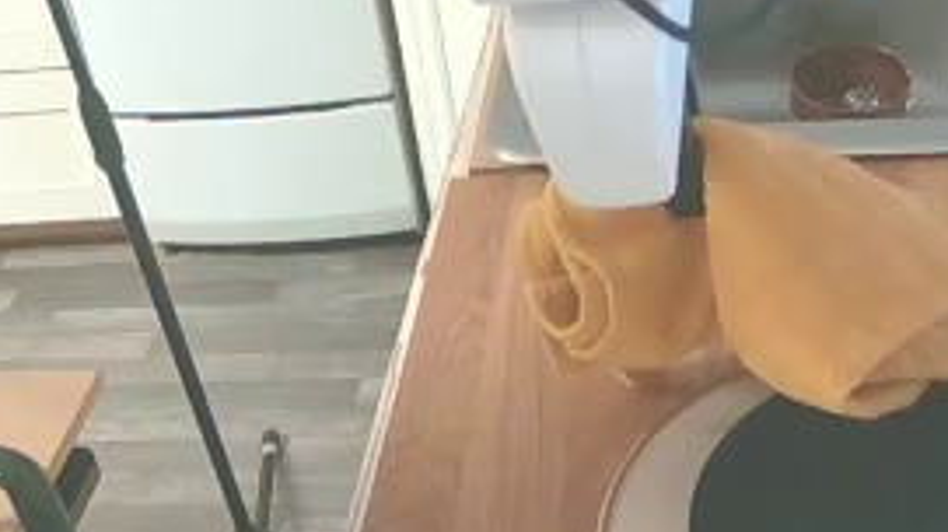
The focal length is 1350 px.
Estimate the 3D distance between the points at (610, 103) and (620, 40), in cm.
2.1
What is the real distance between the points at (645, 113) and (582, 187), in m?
0.038
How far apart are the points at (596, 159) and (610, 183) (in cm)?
1.1
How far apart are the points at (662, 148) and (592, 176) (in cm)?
2.5
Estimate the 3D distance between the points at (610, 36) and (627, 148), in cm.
3.9
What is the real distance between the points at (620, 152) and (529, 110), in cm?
3.2
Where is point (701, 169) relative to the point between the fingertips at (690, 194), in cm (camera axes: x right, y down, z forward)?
0.1, -1.1, -2.9
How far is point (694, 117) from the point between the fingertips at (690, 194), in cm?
5.0
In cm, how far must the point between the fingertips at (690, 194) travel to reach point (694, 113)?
5.1
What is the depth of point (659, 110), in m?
0.417
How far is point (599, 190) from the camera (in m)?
0.438
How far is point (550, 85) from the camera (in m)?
0.416
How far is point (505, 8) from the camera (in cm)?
41.8
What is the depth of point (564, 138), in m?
0.427
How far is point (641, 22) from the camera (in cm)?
40.4
